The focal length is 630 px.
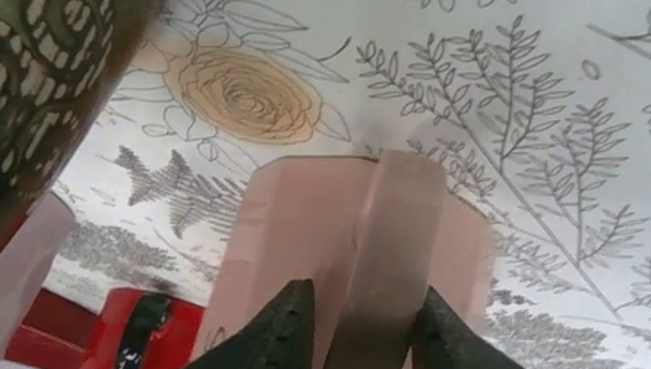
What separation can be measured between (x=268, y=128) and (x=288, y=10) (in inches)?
1.85

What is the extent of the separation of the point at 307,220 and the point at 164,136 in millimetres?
54

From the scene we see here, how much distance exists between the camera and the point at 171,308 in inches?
13.63

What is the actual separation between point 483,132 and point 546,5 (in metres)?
0.04

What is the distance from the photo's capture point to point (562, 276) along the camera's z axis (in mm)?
206

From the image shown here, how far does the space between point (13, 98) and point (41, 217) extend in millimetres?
171

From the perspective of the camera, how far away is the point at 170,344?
1.122ft

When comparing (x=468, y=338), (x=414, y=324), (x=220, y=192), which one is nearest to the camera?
(x=468, y=338)

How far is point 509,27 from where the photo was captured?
11.7 cm

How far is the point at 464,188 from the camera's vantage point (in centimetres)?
17.3

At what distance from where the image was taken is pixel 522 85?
130 millimetres

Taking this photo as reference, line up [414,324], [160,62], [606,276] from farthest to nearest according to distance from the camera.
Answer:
[606,276] → [160,62] → [414,324]

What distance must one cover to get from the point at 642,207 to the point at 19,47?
14.3 cm

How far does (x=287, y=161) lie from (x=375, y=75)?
5.1cm

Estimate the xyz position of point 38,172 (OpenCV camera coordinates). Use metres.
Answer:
(-0.048, -0.002, 0.109)

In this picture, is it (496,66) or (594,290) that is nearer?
(496,66)

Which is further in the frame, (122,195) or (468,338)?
(122,195)

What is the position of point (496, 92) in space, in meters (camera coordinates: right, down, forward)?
(0.037, -0.020, 0.134)

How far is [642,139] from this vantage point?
13.4 cm

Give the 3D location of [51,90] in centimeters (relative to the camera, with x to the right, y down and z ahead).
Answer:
(-4.4, -1.5, 10.5)

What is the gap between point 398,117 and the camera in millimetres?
153

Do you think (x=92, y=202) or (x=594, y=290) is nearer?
(x=594, y=290)

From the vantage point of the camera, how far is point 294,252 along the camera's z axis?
0.550 feet
